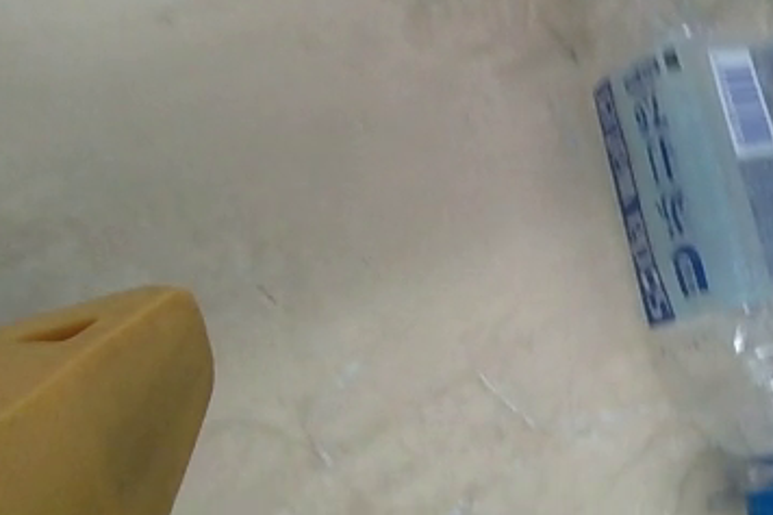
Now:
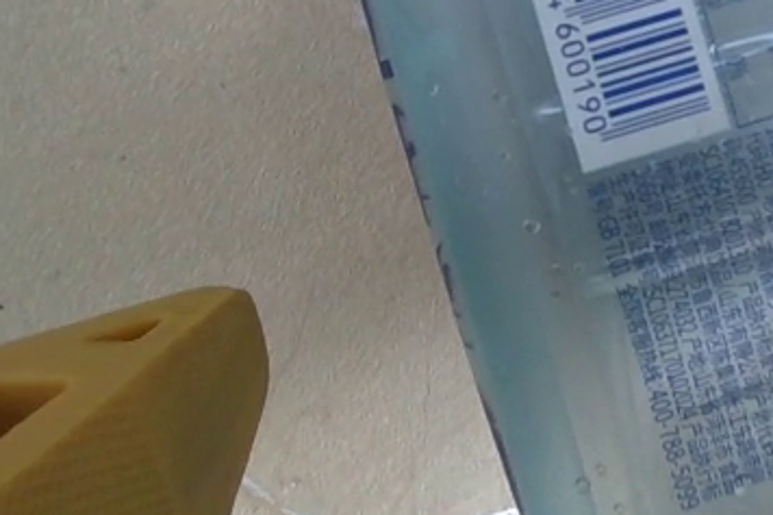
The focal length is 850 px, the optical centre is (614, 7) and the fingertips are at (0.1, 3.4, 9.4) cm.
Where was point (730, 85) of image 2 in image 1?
out of view
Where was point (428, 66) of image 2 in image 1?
[688, 114]
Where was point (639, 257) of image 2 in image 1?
[754, 188]
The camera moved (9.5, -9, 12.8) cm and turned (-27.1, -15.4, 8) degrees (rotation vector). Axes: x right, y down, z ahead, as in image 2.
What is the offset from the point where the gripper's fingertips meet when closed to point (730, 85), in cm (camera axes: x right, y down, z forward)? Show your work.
In image 1: out of view, so can't triangulate
Depth ~ 8.0 cm
Right of the camera = (x - centre x) * depth / focal length = (730 - 614) * 8.0 / 850 = 1.1 cm
Down from the camera = (y - centre y) * depth / focal length = (85 - 7) * 8.0 / 850 = 0.7 cm
Offset = (right, down, depth) - fingertips = (1.1, 0.7, 8.0) - (0.1, 3.4, 9.4) = (1.0, -2.7, -1.4) cm
Between the fingers? no
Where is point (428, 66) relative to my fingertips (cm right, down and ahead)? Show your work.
In image 1: (688, 114)
Lens distortion: small
With the camera's turn undone = (688, 114) rotated by (27.1, 15.4, -8) degrees = (931, -341)
Parallax in x = 931 - 428 = 503 px
Pixels from centre = 931 - 614 = 317 px
Depth = (focal length * move right - pixels from centre * move ahead) / parallax = (850 * 9.5 - 317 * 12.8) / 503 = (8075 - 4057.6) / 503 = 4017.4 / 503 = 8.0 cm
Right of the camera = (x - centre x) * depth / focal length = (428 - 614) * 8.0 / 850 = -1.8 cm
Down from the camera = (y - centre y) * depth / focal length = (66 - 7) * 8.0 / 850 = 0.6 cm
Offset = (right, down, depth) - fingertips = (-1.8, 0.6, 8.0) - (0.1, 3.4, 9.4) = (-1.9, -2.8, -1.4) cm
Between the fingers? no
